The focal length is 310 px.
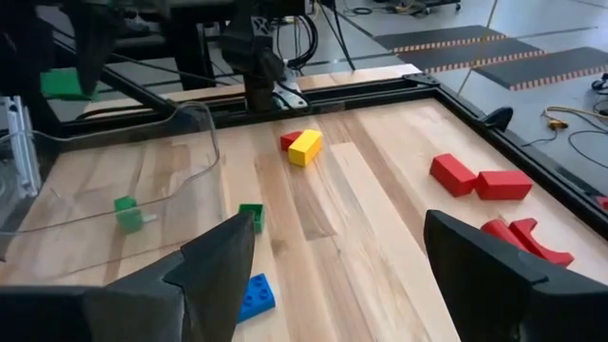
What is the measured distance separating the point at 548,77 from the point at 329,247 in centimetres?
339.4

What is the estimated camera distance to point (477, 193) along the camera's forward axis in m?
0.442

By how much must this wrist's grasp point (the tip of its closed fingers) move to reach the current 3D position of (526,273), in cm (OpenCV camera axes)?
(3.4, 0.2, -4.7)

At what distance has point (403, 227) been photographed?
0.398 m

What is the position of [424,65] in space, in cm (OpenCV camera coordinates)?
(117.0, -108.1, 307.9)

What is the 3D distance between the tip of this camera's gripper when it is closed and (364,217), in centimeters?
31.3

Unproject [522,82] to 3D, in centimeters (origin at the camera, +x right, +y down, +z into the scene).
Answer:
(192.6, -81.1, 273.3)

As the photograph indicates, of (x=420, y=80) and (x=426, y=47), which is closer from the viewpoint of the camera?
(x=420, y=80)

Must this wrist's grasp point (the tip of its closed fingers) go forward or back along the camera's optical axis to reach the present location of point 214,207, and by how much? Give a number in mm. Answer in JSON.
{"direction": "forward", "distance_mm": 250}

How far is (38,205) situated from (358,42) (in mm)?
3710

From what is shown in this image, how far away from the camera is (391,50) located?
340.0 cm

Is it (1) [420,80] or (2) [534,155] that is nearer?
(2) [534,155]

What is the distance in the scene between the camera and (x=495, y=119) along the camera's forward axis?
54.4cm

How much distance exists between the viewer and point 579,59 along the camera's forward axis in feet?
10.111

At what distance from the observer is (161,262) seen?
68mm

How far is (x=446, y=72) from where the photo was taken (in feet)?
9.602

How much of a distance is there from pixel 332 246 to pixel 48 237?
30.4 centimetres

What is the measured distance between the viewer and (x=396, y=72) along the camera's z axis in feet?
2.476

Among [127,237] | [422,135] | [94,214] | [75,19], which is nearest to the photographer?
[75,19]

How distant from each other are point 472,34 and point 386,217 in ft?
13.978

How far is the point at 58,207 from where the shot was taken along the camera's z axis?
0.436 m

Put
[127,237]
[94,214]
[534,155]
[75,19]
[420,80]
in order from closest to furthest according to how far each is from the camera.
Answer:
[75,19], [127,237], [94,214], [534,155], [420,80]

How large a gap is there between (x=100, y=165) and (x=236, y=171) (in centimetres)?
23.4

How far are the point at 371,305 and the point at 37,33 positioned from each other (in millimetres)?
414

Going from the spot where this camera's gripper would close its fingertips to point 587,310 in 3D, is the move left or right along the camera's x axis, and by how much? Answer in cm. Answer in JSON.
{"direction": "right", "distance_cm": 3.4}

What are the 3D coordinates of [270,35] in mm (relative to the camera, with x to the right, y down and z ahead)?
(-64, -232, 519)

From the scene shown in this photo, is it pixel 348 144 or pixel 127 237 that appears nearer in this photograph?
pixel 127 237
